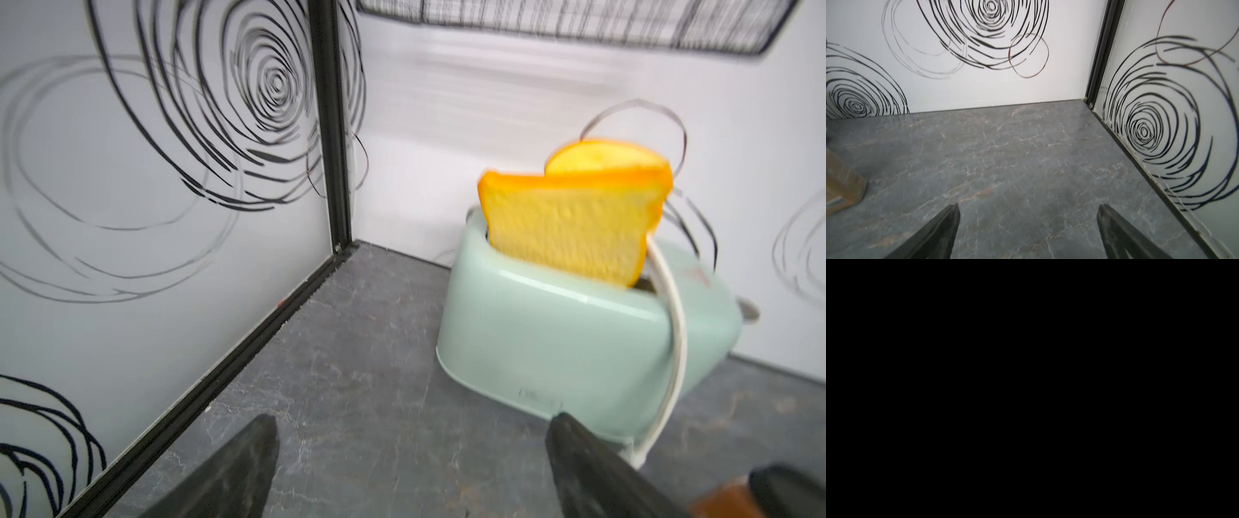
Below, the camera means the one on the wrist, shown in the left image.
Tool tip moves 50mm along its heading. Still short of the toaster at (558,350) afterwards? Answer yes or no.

Yes.

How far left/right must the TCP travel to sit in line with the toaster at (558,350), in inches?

4.9 right

